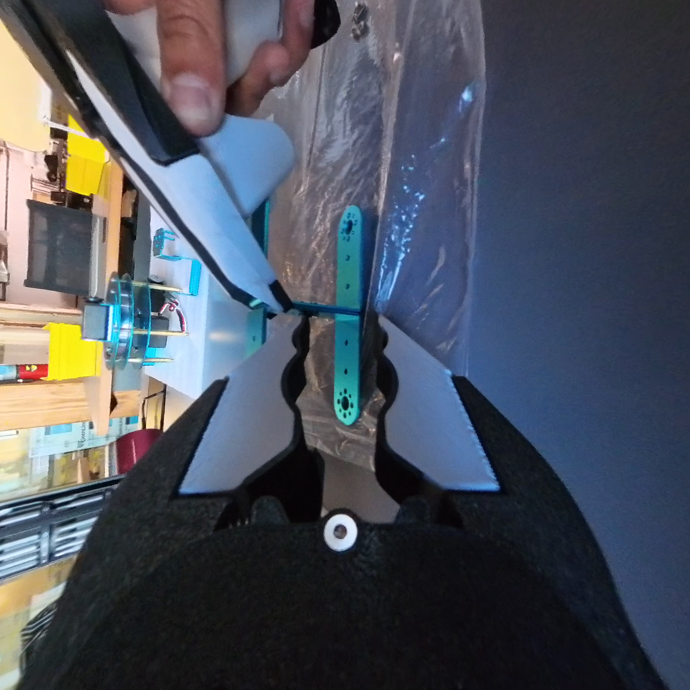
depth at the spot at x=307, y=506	19.2 cm
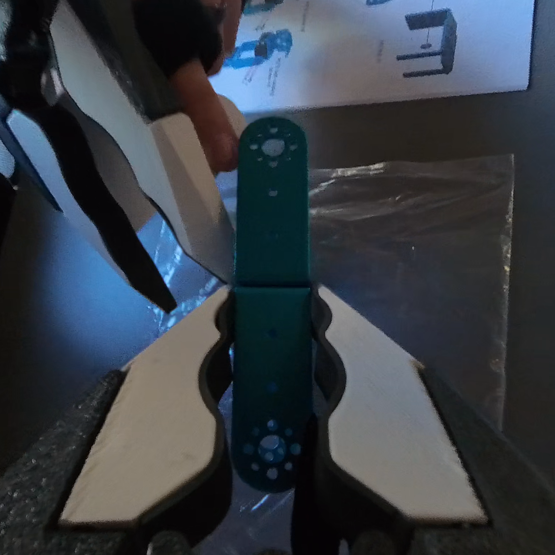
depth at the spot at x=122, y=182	19.0 cm
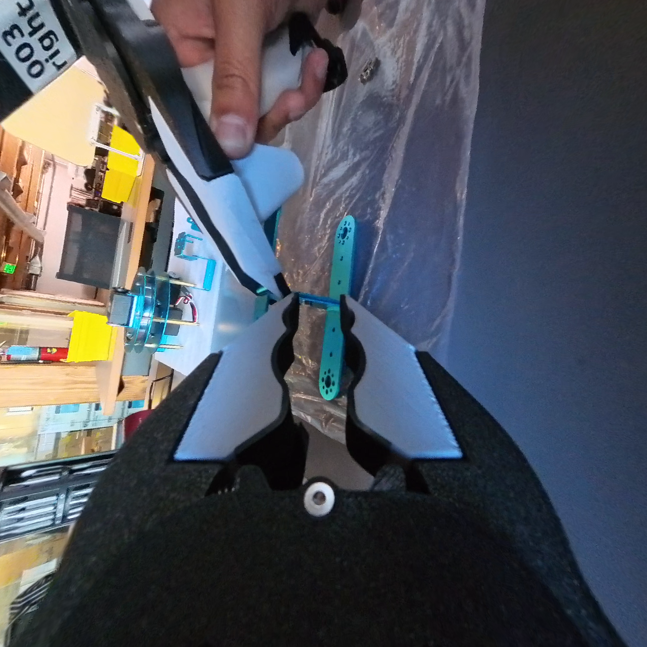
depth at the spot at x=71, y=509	22.0 cm
